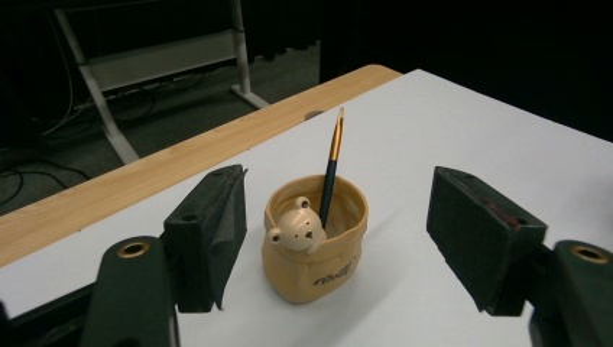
Question: i need the depth for the cup @ (314, 253)
Give it in metres.
Answer: 0.214 m

Question: In terms of depth, which comes first from the camera: point (314, 139) or point (294, 184)?
Answer: Point (294, 184)

Question: So how far away from us is point (81, 80) in this picture (metres)?
Answer: 1.593 m

